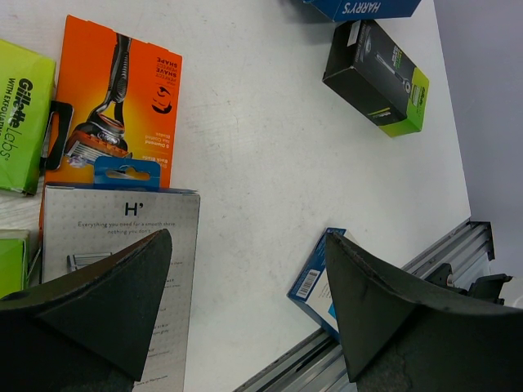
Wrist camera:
Operator: If this photo were flipped top-to-bottom, on which side of centre would the orange pack be: left or right?
Robot: left
Operator: Measuring the orange pack's sideways offset from the gripper along the camera's right-to-left axis, is it positive or negative?
Robot: positive
